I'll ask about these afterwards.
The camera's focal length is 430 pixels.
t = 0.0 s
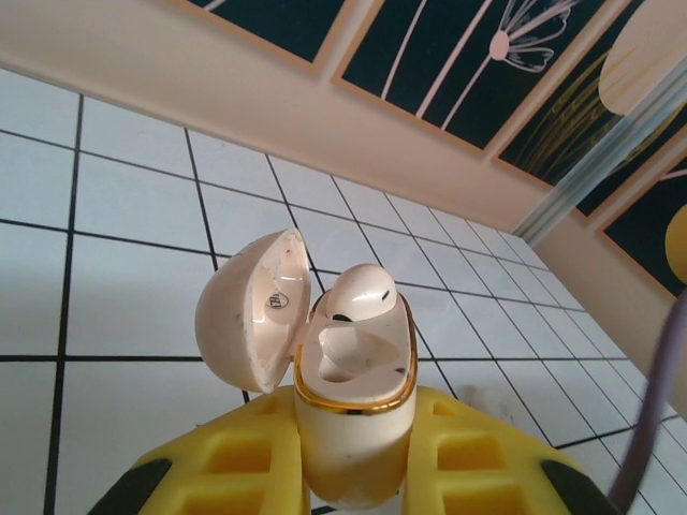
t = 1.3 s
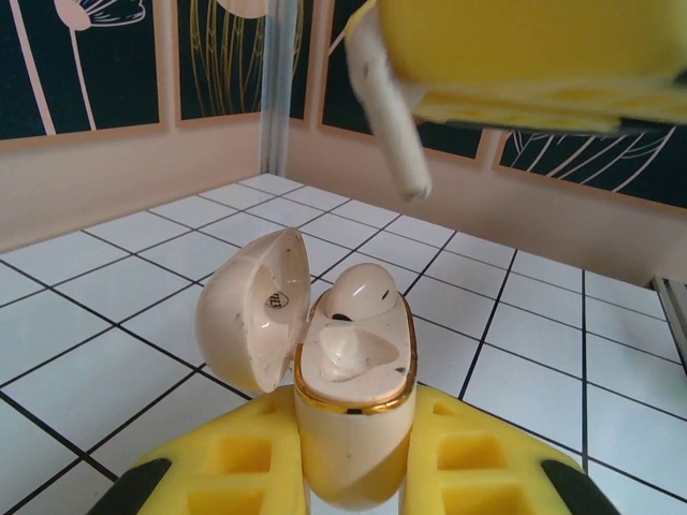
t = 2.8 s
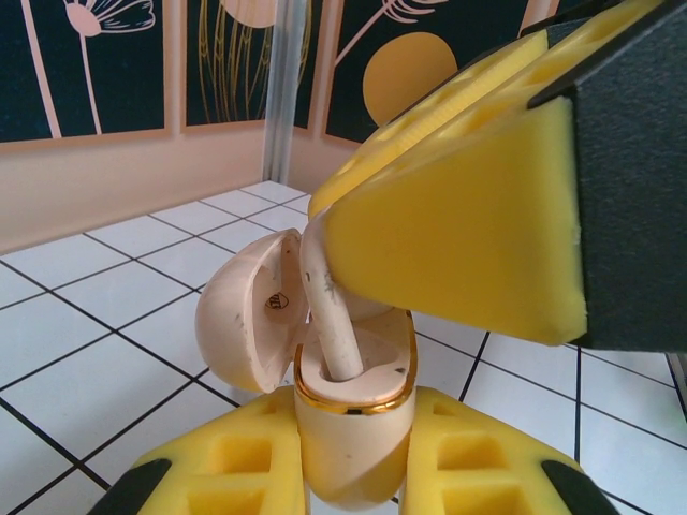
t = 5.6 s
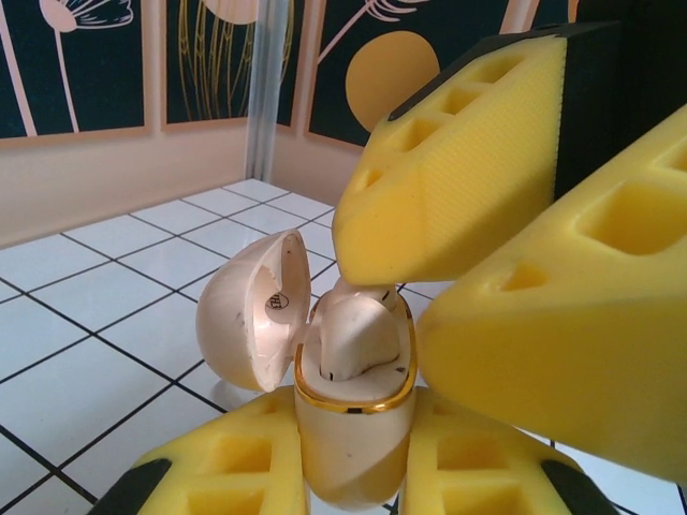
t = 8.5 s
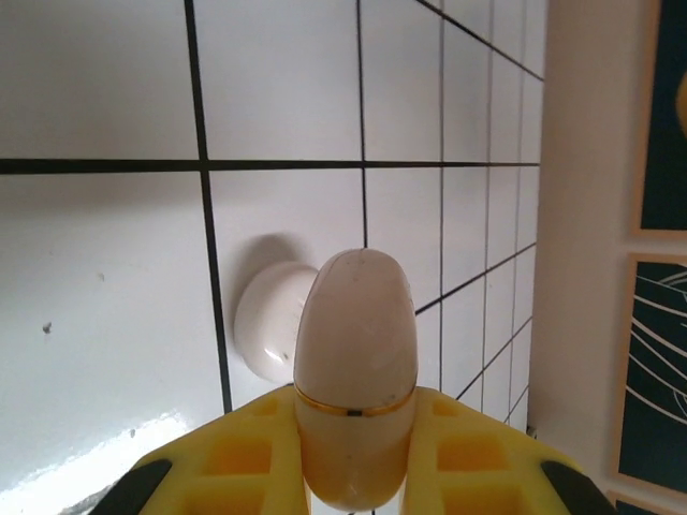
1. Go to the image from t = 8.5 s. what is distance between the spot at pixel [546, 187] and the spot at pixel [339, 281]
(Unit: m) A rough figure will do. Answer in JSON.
{"answer_m": 0.60}
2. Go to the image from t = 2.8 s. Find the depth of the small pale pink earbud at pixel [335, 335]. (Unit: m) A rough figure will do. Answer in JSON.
{"answer_m": 0.07}
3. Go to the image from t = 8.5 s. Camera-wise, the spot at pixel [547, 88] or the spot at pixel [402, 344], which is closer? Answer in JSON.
{"answer": "spot at pixel [402, 344]"}
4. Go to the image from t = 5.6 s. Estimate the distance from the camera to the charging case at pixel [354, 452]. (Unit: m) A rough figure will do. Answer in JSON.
{"answer_m": 0.07}
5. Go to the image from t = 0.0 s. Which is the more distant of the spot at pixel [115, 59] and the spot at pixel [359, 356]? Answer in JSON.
{"answer": "spot at pixel [115, 59]"}
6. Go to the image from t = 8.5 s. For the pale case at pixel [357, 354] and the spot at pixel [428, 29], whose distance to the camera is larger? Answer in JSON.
{"answer": "spot at pixel [428, 29]"}
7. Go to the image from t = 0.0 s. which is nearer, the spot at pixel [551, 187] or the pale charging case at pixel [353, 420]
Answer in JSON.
{"answer": "pale charging case at pixel [353, 420]"}
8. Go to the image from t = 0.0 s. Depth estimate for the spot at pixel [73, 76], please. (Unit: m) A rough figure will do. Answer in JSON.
{"answer_m": 0.43}
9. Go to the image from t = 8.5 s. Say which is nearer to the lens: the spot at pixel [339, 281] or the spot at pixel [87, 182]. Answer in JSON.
{"answer": "spot at pixel [339, 281]"}
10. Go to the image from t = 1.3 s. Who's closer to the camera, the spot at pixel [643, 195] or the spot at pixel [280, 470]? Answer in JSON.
{"answer": "spot at pixel [280, 470]"}
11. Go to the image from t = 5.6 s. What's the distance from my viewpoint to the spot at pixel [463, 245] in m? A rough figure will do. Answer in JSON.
{"answer_m": 0.09}
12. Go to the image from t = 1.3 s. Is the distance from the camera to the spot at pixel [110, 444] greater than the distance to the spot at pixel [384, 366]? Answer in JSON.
{"answer": true}
